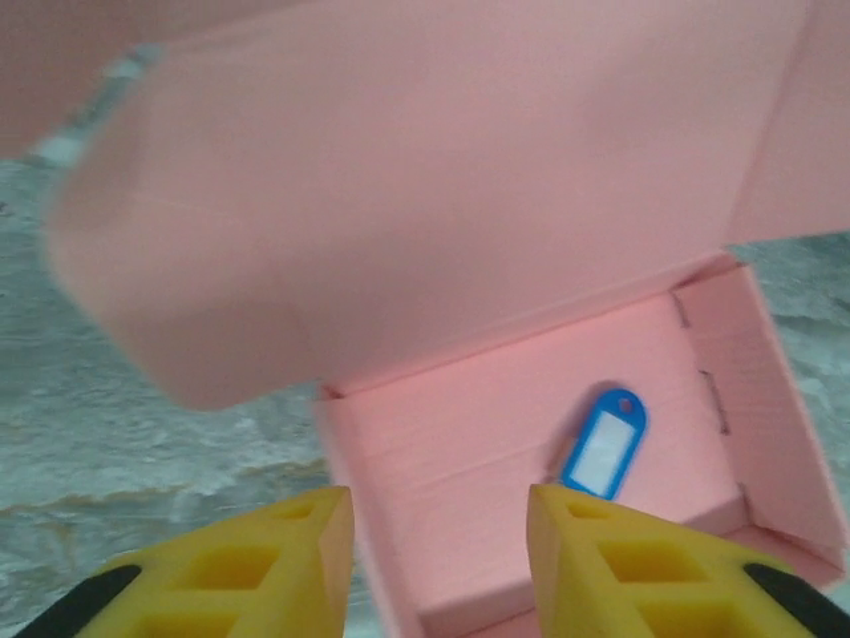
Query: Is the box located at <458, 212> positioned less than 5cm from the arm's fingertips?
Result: no
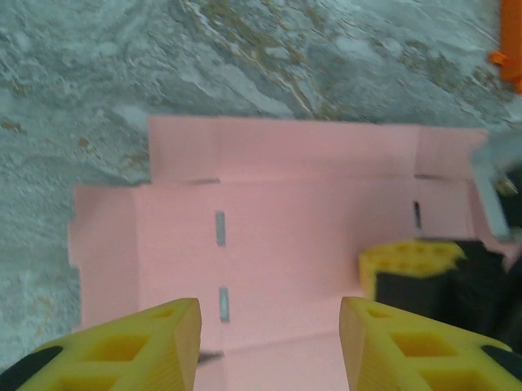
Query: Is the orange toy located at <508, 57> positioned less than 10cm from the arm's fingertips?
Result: no
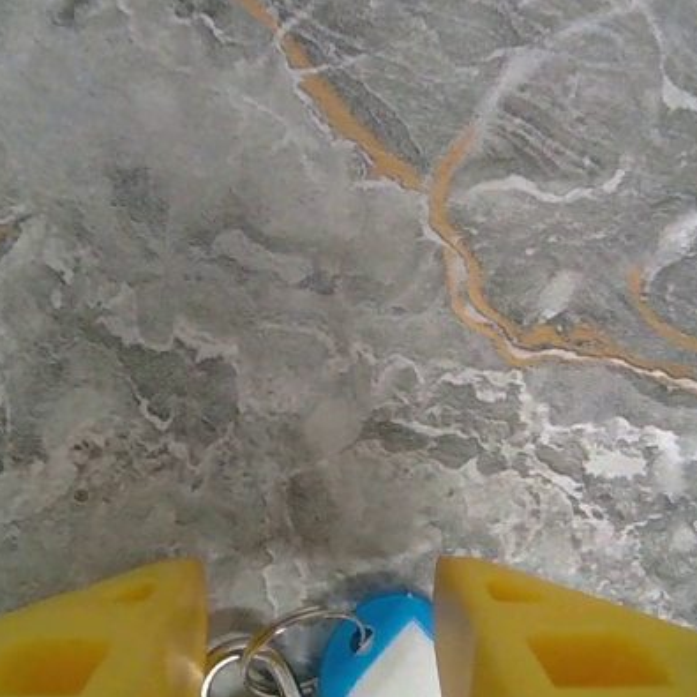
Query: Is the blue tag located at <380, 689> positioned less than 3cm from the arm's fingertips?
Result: yes
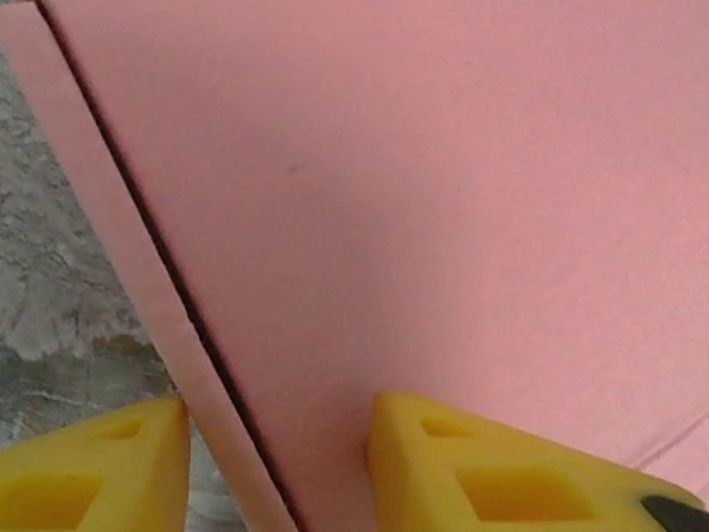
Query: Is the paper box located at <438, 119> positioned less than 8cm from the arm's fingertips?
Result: yes
